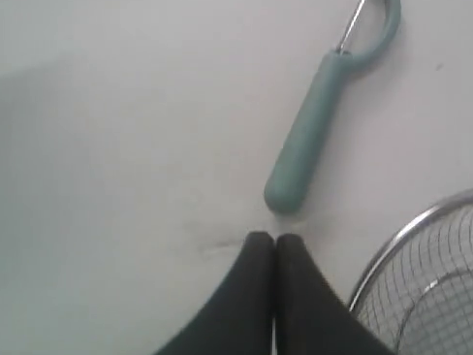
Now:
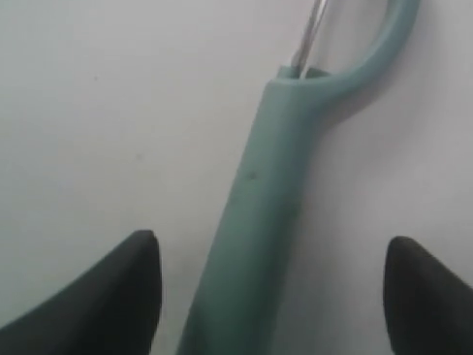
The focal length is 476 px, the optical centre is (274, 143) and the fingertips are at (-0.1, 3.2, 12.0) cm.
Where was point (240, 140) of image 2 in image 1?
[305, 80]
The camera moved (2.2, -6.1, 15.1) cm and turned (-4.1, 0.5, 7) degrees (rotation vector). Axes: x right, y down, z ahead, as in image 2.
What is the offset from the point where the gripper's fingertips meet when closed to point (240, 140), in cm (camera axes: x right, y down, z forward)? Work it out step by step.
Match in image 1: (305, 80)
Lens distortion: small
With the camera's turn undone = (305, 80) rotated by (4.1, -0.5, -7) degrees = (291, 42)
Parallax in y = 42 - 140 = -98 px
Pixels from centre = 42 - 143 = -101 px
Depth = (focal length * move down - pixels from centre * move ahead) / parallax = (476 * (-6.1) - (-101) * 15.1) / (-98) = (-2903.6 - (-1525.1)) / (-98) = -1378.5 / (-98) = 14.1 cm
Right of the camera = (x - centre x) * depth / focal length = (240 - 274) * 14.1 / 476 = -1.0 cm
Down from the camera = (y - centre y) * depth / focal length = (140 - 143) * 14.1 / 476 = -0.1 cm
From the fingertips = (right, down, depth) - fingertips = (-1.0, -0.1, 14.1) - (-0.1, 3.2, 12.0) = (-0.9, -3.3, 2.1) cm
Between the fingers? no
